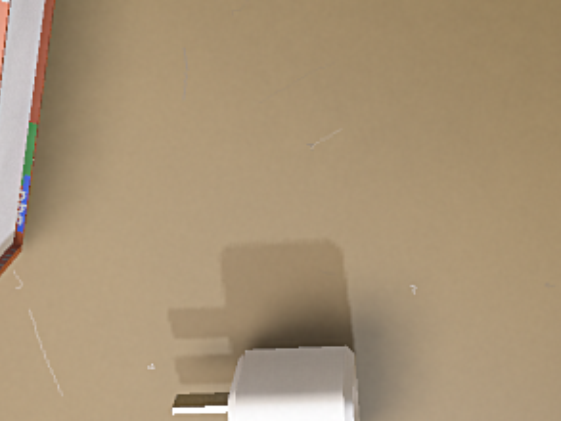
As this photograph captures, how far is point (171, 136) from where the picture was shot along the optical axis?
0.753 feet

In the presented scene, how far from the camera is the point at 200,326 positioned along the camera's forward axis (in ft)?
0.81

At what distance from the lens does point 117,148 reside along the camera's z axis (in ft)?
0.76

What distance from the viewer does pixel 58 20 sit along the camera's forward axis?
8.75 inches

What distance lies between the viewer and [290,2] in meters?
0.22

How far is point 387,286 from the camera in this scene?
0.781 feet

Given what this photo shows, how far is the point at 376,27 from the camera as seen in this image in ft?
0.71

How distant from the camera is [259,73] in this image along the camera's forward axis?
222mm
